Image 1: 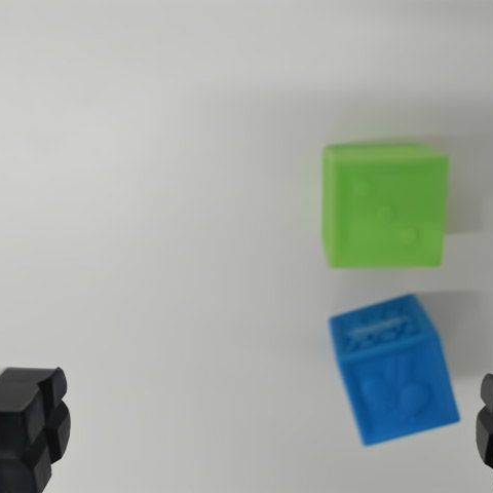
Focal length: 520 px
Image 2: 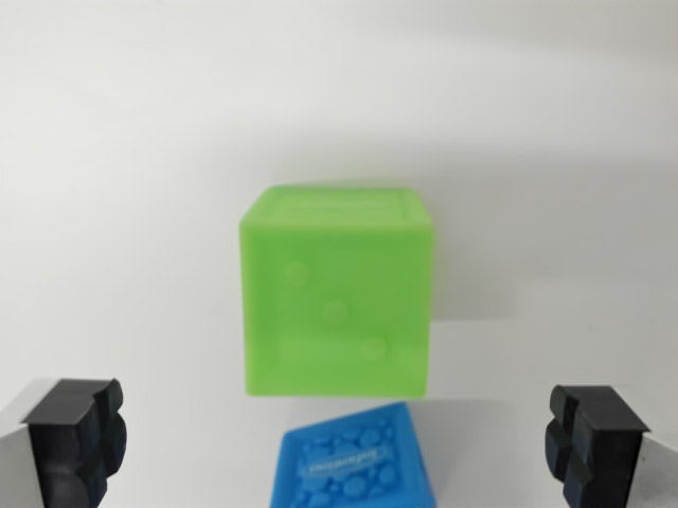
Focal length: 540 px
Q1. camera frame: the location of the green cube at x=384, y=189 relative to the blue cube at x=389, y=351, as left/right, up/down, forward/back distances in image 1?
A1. left: 0.3 inches, up: 3.2 inches, back: 0.9 inches

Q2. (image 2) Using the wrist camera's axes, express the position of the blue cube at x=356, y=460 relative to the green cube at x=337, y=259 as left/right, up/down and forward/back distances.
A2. right: 0.2 inches, down: 2.9 inches, forward: 1.9 inches

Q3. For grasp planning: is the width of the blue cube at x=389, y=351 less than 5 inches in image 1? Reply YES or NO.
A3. YES

